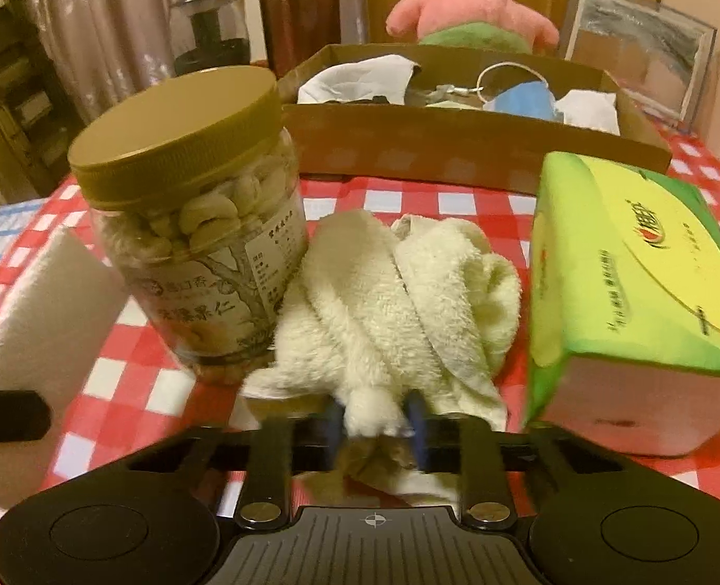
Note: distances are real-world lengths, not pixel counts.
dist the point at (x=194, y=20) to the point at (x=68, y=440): 20.1 inches
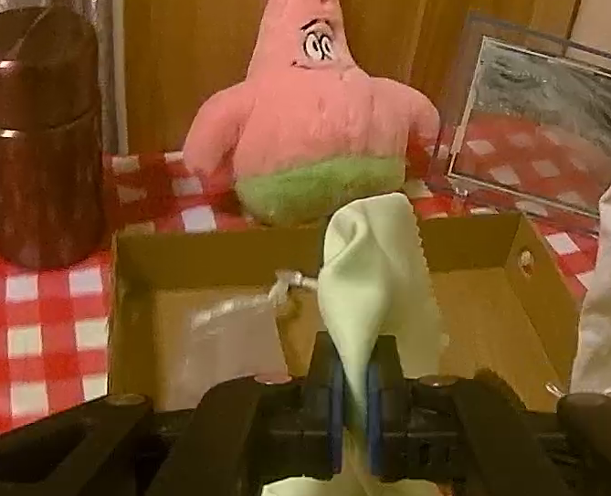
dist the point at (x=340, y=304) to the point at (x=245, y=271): 14.6 inches
